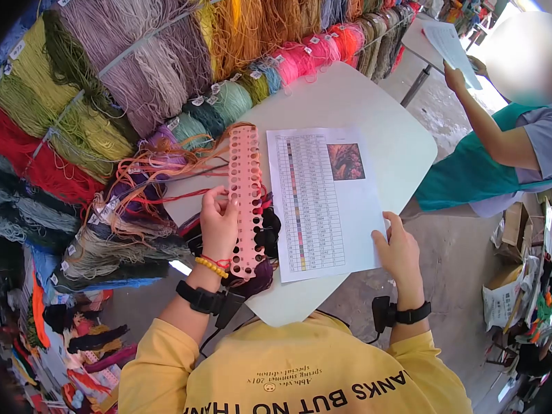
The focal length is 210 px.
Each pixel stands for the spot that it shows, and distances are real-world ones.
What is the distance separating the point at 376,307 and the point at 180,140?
0.464 m

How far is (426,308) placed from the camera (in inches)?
10.60

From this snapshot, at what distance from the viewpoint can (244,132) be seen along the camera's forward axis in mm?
418

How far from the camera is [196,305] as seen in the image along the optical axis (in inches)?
10.50

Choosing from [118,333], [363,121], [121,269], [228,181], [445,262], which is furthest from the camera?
[445,262]

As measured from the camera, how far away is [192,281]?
28.2 centimetres

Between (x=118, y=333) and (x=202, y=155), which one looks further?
(x=118, y=333)

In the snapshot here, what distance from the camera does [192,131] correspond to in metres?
0.359

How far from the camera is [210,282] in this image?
0.287 m

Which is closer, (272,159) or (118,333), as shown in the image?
(272,159)

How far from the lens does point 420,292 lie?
278 millimetres

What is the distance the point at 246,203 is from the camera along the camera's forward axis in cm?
36.8

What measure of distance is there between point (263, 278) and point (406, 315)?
0.831 ft

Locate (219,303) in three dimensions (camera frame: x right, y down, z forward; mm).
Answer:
(-90, 151, 302)

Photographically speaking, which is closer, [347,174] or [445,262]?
[347,174]

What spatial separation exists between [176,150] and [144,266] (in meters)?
0.513

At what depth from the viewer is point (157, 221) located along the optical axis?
17.66 inches

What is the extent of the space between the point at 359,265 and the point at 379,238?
0.206 ft

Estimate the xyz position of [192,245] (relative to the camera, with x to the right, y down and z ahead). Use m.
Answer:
(-0.158, 0.073, 0.379)

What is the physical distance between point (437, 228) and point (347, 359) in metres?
1.825

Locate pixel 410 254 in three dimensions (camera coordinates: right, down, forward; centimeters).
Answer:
(22.0, 7.7, 29.1)

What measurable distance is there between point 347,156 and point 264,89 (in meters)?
0.231

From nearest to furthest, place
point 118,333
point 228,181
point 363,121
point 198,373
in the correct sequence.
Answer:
point 198,373, point 228,181, point 363,121, point 118,333
